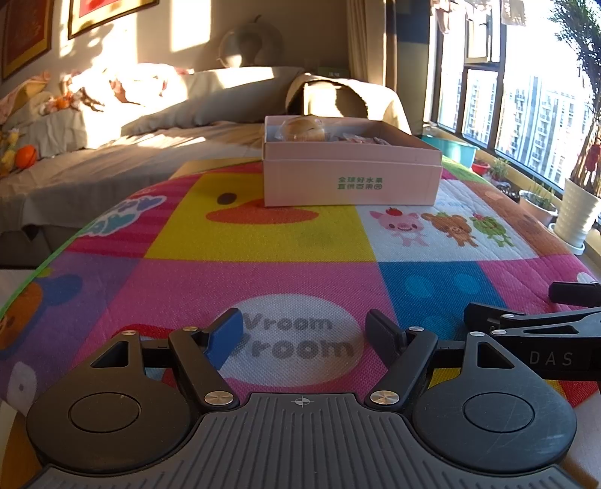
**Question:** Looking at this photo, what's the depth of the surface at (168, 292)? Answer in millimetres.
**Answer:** Somewhere near 181 mm.

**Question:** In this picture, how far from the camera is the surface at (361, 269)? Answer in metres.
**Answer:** Looks like 0.209 m.

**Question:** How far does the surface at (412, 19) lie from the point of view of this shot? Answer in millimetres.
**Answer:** I'd estimate 891 mm.

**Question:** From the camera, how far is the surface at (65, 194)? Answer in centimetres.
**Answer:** 70.8 cm.

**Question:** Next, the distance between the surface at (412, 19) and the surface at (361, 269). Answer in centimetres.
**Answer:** 134.2 cm

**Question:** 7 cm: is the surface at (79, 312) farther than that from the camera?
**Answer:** yes

